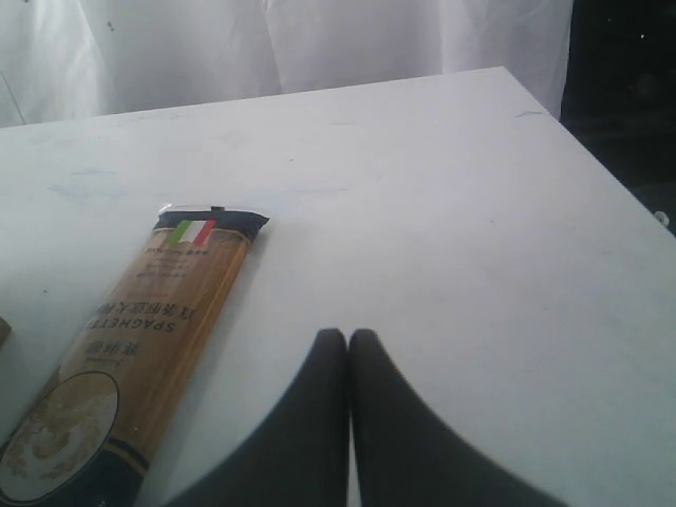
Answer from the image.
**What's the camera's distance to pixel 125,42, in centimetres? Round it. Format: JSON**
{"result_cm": 73}

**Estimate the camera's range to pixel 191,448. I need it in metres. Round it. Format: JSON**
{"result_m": 0.29}

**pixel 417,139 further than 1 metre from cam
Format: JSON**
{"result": false}

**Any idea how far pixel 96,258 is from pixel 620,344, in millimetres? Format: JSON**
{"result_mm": 399}

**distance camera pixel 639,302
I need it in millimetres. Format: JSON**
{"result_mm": 351}

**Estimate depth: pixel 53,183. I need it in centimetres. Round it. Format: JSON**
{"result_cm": 56}

